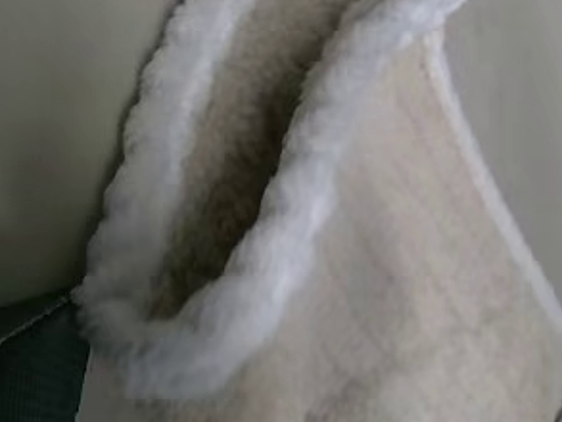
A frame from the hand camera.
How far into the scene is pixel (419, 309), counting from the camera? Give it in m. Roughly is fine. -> ~0.17 m
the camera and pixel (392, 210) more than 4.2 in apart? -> yes
